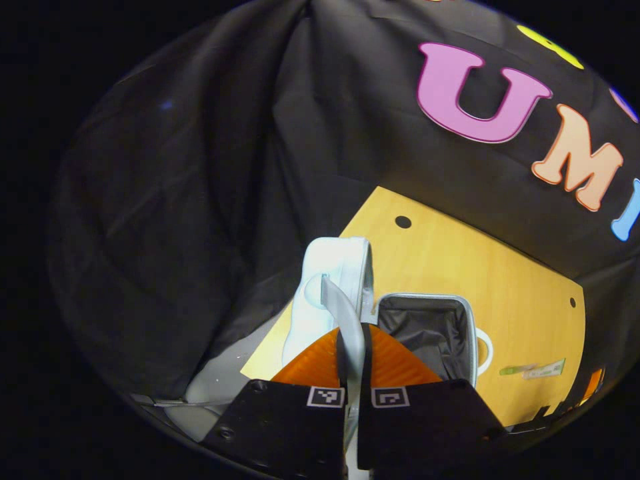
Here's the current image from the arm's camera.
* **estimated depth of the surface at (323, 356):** 98mm
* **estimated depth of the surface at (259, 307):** 1014mm
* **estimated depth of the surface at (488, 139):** 339mm
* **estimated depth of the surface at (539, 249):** 440mm
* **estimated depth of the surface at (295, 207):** 944mm
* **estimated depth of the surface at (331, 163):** 712mm
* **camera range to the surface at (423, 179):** 572mm
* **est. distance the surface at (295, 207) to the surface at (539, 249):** 1013mm
